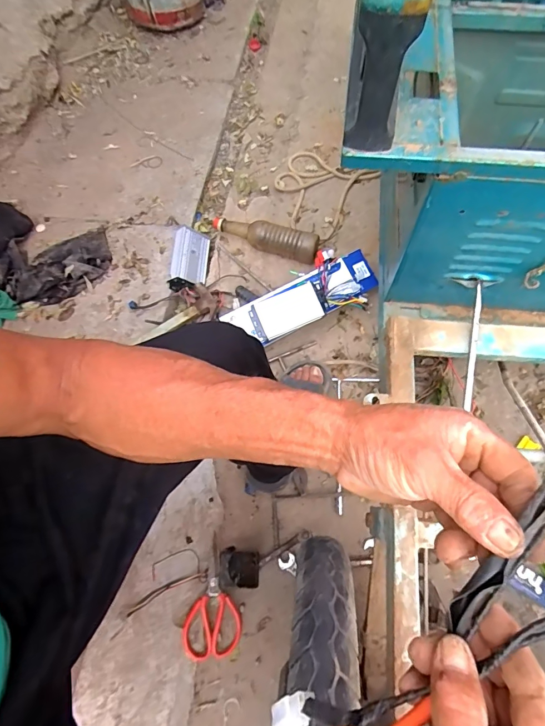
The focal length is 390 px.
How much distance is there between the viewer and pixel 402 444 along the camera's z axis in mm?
236

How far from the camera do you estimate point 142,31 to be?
4.456ft

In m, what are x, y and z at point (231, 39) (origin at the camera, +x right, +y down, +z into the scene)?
(-0.148, -1.170, 1.310)

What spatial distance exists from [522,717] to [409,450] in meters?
0.129

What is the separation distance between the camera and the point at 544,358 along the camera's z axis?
55.3cm

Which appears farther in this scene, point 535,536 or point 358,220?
point 358,220

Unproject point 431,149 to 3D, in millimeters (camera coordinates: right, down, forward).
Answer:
(162, -216, 364)

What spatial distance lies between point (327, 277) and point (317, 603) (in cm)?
65.6

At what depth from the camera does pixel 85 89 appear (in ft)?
4.373

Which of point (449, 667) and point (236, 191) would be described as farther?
point (236, 191)

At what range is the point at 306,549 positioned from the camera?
59.3 cm

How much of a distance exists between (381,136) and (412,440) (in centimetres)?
28.9

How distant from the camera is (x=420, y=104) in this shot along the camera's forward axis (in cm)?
38.6

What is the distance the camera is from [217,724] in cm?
76.1

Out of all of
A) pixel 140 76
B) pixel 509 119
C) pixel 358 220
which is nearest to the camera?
pixel 509 119

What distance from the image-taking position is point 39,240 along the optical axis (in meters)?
1.129

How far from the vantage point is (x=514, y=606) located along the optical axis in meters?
0.769

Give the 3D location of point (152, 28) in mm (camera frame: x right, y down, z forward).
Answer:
(-438, -1228, 1350)

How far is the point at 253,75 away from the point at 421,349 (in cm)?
125.0

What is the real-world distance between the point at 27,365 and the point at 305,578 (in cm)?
41.1

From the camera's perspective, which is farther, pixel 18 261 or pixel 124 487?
pixel 18 261

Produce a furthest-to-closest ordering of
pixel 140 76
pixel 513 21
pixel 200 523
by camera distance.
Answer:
pixel 140 76
pixel 200 523
pixel 513 21

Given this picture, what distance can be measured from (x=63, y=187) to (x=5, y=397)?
1144mm
